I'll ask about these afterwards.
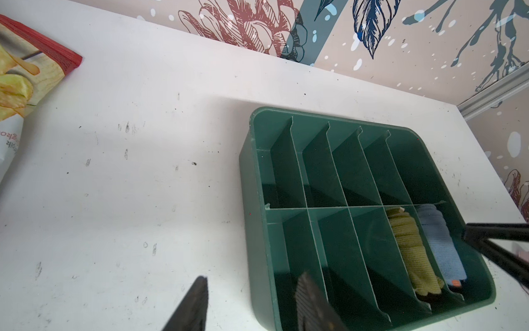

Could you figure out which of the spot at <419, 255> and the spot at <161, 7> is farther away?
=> The spot at <161, 7>
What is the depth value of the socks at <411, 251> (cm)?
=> 26.8 centimetres
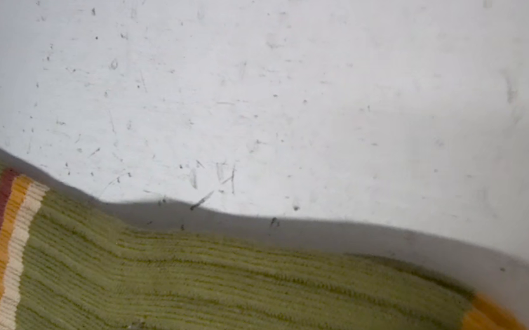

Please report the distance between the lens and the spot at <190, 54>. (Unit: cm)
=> 16.4 centimetres
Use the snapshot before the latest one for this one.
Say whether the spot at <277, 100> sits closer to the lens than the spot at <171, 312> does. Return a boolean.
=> False
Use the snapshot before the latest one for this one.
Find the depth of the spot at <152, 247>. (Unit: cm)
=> 22.7 centimetres
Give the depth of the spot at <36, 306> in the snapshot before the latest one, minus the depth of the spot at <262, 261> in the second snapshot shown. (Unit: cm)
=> 4.2 centimetres
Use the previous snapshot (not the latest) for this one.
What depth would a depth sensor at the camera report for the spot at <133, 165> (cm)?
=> 25.4 centimetres
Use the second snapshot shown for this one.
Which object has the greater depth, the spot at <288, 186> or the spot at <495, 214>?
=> The spot at <288, 186>
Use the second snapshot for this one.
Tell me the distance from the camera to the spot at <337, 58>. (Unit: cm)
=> 13.3 centimetres
